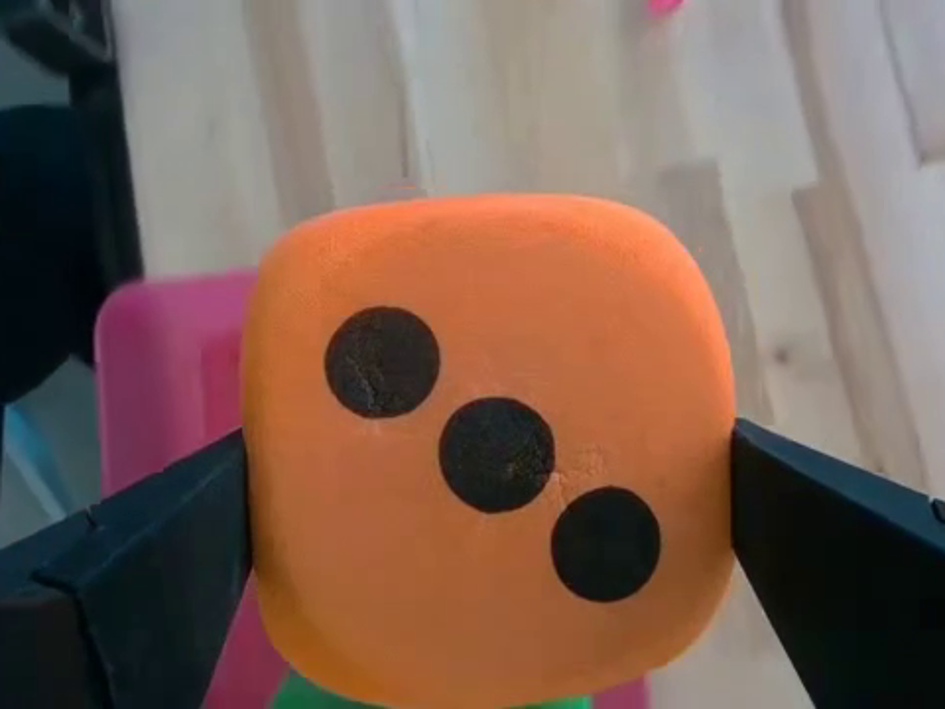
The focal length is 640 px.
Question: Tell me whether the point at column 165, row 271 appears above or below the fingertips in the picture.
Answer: above

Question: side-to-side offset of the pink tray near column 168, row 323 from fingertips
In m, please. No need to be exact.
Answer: 0.12 m left

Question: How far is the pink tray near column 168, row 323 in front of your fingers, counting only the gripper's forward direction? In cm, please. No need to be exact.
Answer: 14 cm

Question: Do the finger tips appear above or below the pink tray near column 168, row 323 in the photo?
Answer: below

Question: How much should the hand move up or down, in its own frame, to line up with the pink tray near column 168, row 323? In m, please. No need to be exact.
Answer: 0.02 m down

